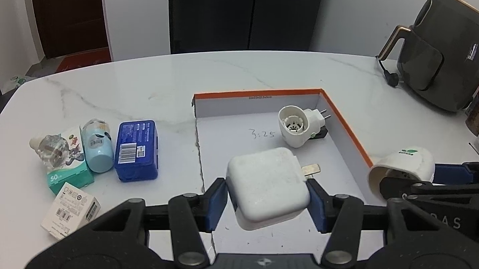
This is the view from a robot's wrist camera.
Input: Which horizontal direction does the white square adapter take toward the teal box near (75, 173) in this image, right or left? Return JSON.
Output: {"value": "left"}
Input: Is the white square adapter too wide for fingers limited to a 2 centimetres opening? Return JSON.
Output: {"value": true}
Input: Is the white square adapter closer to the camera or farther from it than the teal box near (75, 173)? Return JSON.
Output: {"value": "closer"}
